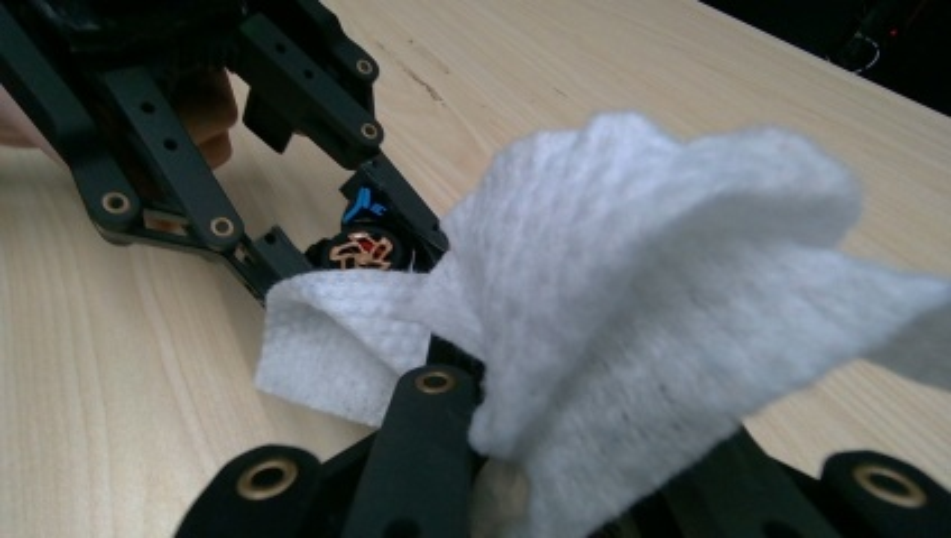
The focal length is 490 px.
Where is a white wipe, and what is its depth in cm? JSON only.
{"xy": [649, 292], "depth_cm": 6.0}
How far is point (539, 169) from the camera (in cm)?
7.4
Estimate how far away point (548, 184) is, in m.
0.072
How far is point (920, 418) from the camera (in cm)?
18.6
